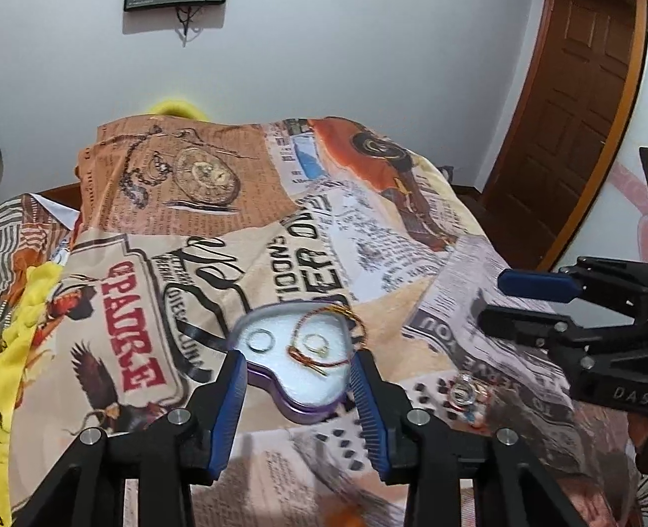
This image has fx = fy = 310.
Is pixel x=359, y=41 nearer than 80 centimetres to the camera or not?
No.
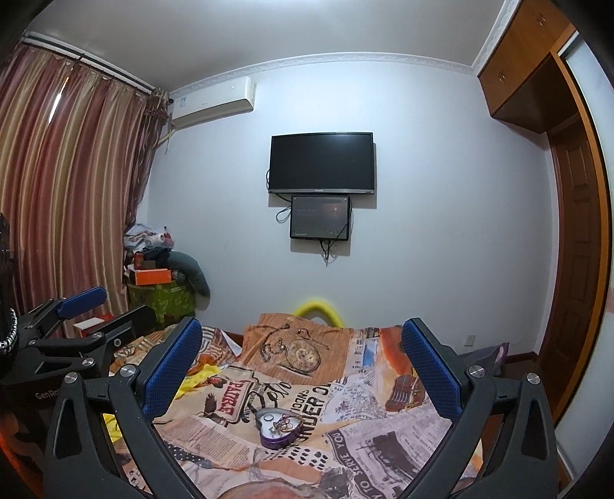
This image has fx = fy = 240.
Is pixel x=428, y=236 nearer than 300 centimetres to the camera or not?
Yes.
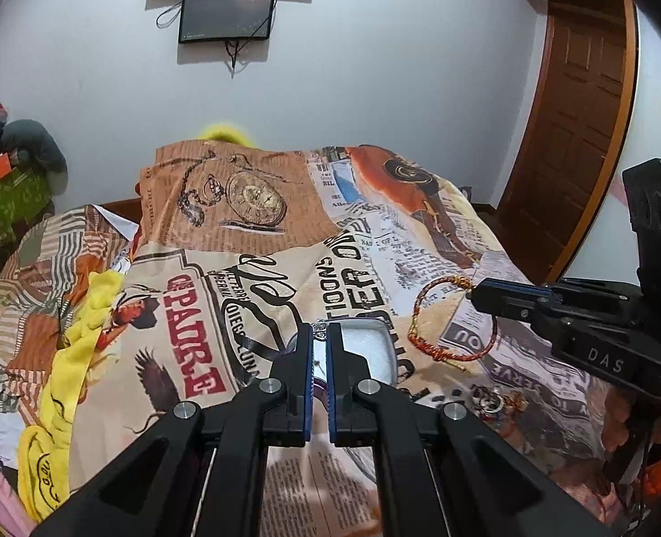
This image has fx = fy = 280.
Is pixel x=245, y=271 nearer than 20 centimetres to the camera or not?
No.
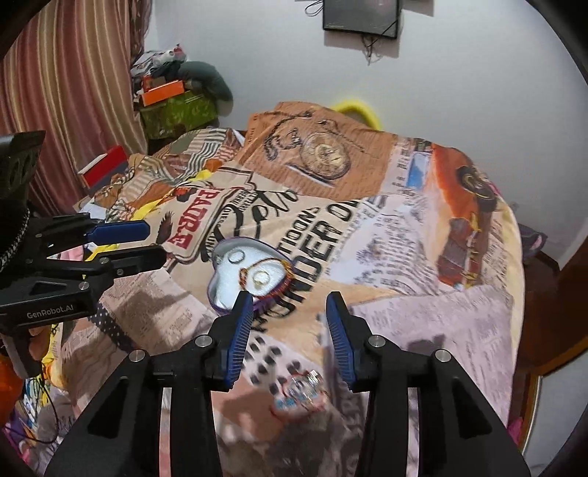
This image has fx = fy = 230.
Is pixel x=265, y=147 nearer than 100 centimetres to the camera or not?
Yes.
